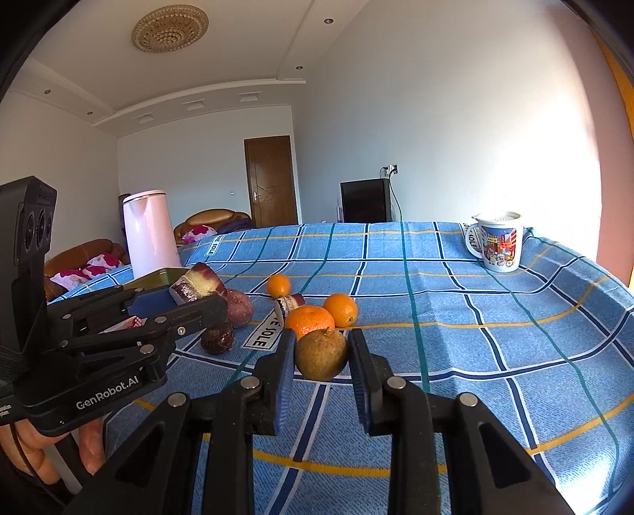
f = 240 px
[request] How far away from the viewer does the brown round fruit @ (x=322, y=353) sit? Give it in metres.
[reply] 0.104 metres.
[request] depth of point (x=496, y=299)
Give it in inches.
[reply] 10.3 inches.
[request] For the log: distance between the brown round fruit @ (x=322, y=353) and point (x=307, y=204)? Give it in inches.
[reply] 167.4 inches.
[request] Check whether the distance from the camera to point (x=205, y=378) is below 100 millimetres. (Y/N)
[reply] N.
